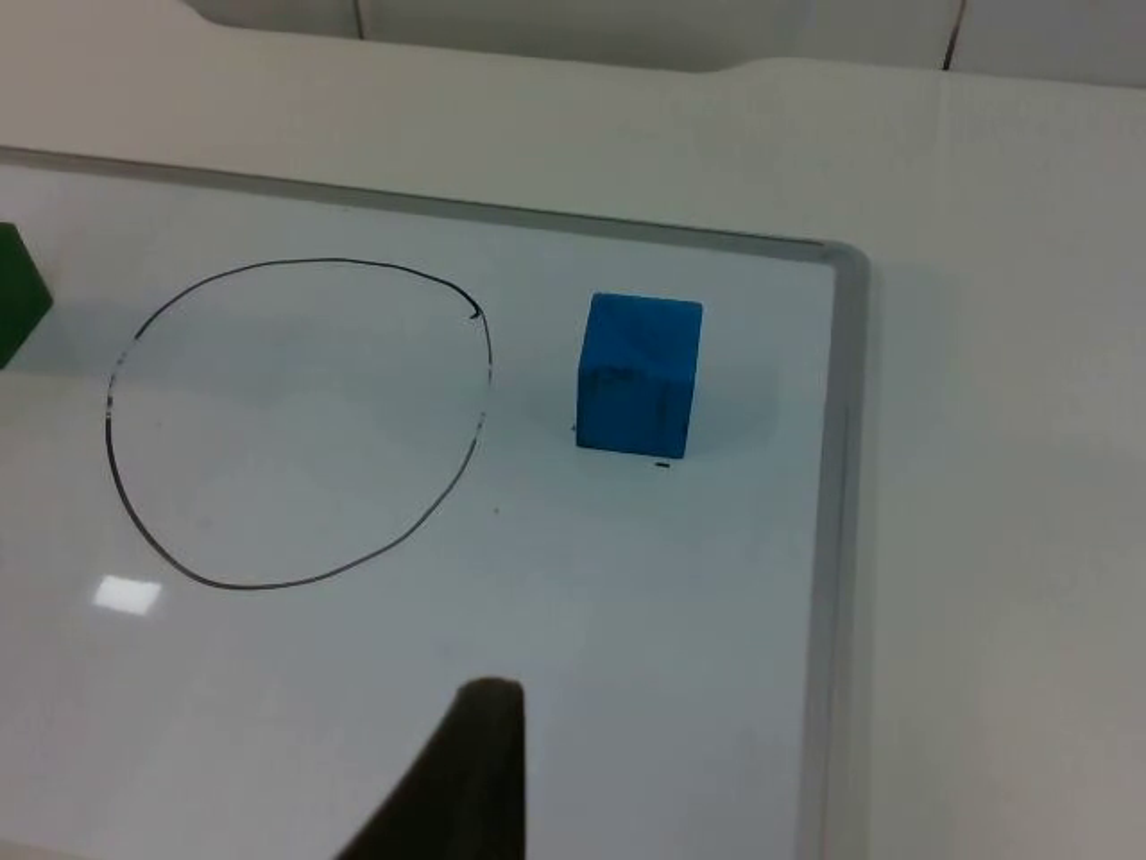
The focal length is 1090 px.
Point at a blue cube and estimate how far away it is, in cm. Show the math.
Position in the image: (640, 375)
Edge pixels: (626, 452), (647, 298)
Span in pixels = sqrt((647 - 626)**2 + (452 - 298)**2) = 155 px
Physical span ~ 6.8 cm
Depth = focal length * physical span / span in pixels = 1090 * 6.8 / 155 = 47.8 cm
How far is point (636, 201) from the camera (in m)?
0.613
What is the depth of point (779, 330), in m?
0.537
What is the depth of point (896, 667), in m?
0.419
